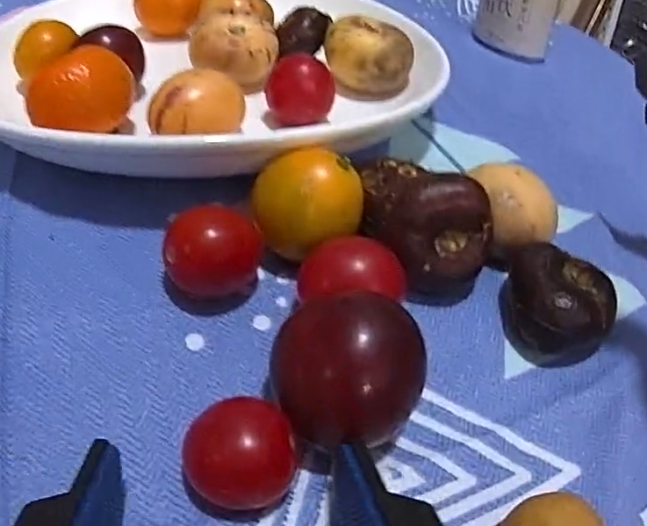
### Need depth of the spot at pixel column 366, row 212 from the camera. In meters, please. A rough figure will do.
I'd estimate 0.18 meters.

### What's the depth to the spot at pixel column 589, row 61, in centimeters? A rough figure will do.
That's 42 centimeters.

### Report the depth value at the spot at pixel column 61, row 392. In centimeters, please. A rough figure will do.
Roughly 14 centimeters from the viewpoint.

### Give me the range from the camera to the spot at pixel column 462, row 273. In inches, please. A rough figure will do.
Estimated at 7 inches.

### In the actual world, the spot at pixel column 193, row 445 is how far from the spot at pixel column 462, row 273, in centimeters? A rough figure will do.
The distance is about 11 centimeters.

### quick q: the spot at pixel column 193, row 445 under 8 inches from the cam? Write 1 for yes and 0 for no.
1

